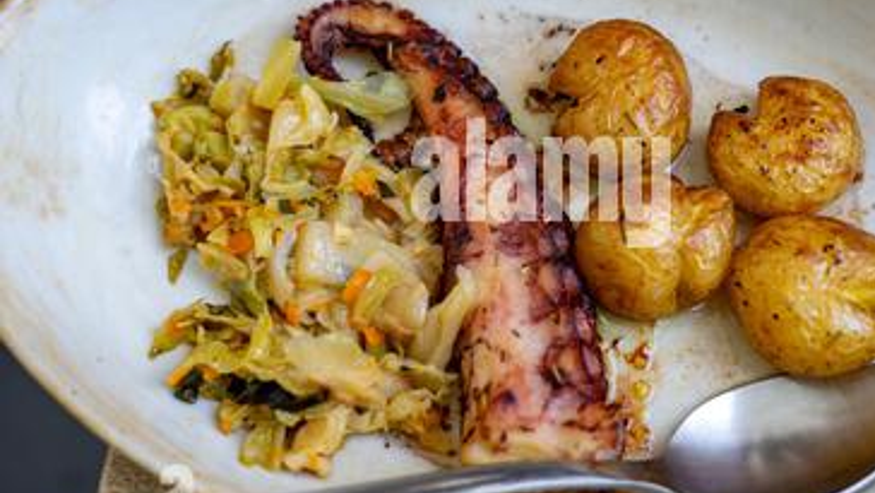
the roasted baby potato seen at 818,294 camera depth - 0.377 m
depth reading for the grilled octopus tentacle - 0.383 m
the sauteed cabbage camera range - 0.387 m
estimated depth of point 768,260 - 0.383 m
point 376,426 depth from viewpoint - 0.374 m
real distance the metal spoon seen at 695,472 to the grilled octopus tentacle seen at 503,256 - 0.063 m
